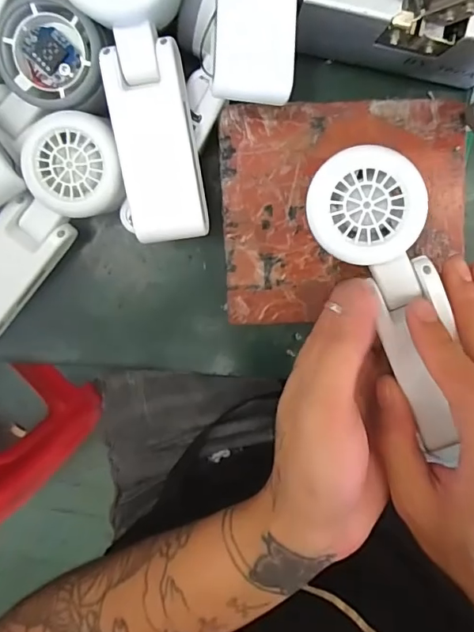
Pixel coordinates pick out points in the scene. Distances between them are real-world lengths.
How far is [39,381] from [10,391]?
155mm

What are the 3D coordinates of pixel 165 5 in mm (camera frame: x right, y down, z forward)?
(-36, -158, 234)

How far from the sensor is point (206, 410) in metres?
0.496

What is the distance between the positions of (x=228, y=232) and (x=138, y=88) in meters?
0.091

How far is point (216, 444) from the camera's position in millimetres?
486

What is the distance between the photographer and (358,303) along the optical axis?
22.8cm

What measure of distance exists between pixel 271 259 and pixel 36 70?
0.545 ft

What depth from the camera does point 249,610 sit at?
27.7 centimetres

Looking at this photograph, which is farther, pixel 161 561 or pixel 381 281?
pixel 161 561

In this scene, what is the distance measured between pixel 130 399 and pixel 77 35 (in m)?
0.331

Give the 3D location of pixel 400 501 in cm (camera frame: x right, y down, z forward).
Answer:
(8.5, 9.5, 25.7)

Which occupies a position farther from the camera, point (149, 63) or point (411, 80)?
point (411, 80)

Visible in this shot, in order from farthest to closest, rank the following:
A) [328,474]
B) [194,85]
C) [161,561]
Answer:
[161,561], [194,85], [328,474]

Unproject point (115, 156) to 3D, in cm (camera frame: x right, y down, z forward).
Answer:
(-6.4, -8.6, 25.5)

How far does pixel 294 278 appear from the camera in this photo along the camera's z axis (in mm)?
290

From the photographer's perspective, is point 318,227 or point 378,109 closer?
point 318,227

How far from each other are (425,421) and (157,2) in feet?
0.838

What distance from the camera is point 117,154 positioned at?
0.835 ft

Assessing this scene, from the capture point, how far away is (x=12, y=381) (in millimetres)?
1149

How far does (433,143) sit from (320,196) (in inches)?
3.83

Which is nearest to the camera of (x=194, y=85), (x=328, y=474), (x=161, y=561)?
(x=328, y=474)

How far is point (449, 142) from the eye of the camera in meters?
0.273

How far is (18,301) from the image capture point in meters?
0.309
